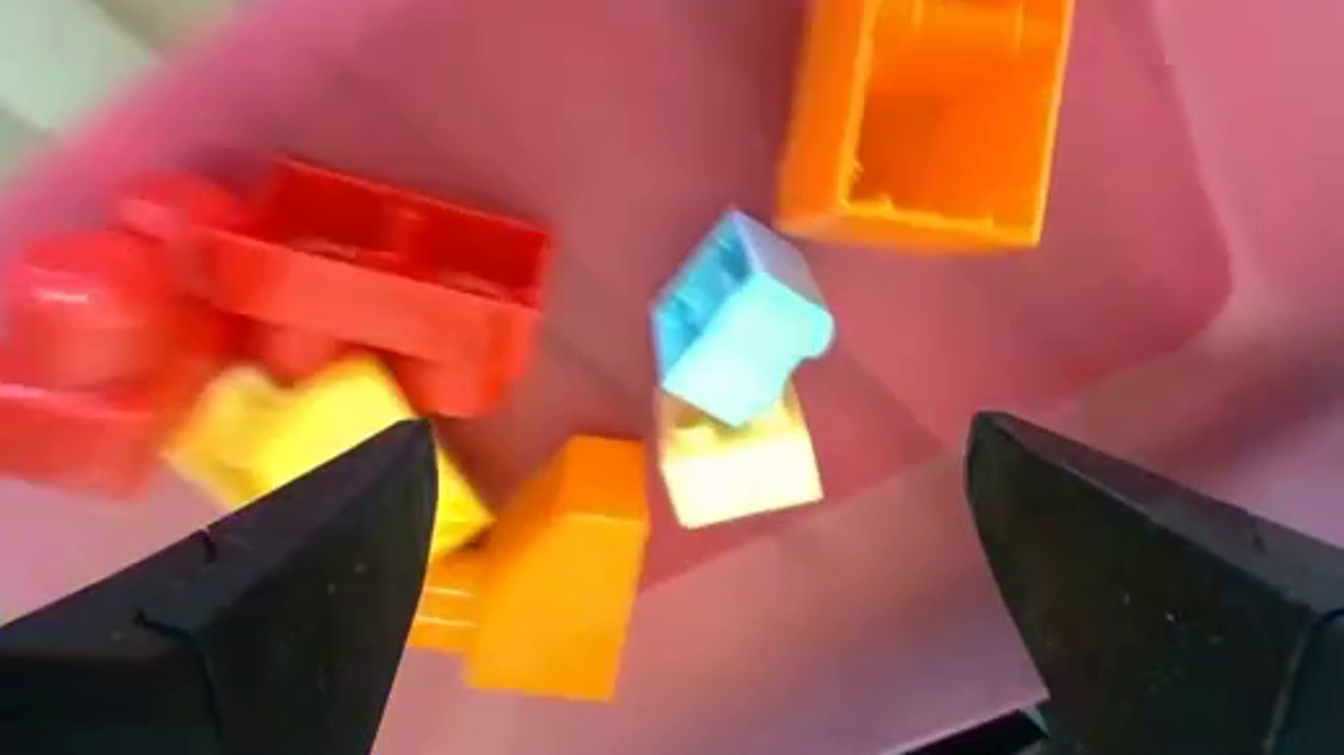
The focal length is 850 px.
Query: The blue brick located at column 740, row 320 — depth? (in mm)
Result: 165 millimeters
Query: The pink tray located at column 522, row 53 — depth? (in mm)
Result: 173 millimeters
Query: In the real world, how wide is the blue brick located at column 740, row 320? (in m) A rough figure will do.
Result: 0.04 meters
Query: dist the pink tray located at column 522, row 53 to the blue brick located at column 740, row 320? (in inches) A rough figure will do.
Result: 3 inches
